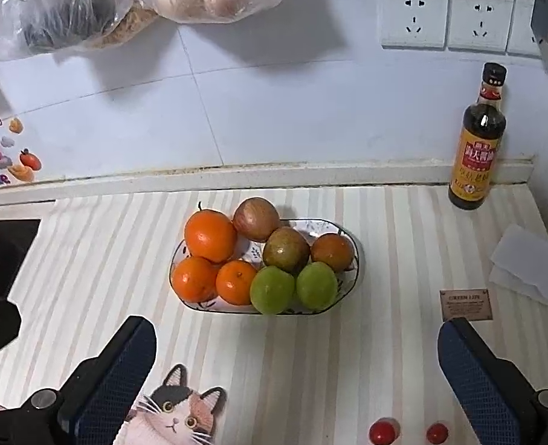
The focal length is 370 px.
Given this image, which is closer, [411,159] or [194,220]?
[194,220]

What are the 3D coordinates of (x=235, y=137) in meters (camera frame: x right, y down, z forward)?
(-0.065, -0.142, 0.613)

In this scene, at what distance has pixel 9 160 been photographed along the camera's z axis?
71.2cm

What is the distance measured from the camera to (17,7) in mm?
302

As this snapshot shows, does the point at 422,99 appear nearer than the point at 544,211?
Yes

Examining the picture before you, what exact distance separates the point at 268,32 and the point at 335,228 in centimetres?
30.1

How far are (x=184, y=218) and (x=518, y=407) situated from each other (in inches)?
25.43

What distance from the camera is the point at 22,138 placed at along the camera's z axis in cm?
65.5

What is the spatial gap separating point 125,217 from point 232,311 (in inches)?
12.60

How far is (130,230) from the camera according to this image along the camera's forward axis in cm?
67.5

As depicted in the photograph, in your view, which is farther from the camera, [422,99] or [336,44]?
[422,99]

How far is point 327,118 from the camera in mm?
562

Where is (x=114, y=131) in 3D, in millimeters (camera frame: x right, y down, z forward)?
(-292, -163, 626)

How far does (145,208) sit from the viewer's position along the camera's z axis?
27.78 inches

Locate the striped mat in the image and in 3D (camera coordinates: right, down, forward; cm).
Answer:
(298,363), at (3.1, 18.6, 47.0)

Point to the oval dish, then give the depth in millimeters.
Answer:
(354, 257), 527 millimeters

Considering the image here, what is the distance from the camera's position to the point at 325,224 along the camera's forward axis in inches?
22.55

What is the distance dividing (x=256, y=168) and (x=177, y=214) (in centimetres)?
17.0

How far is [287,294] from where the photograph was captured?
0.471 m
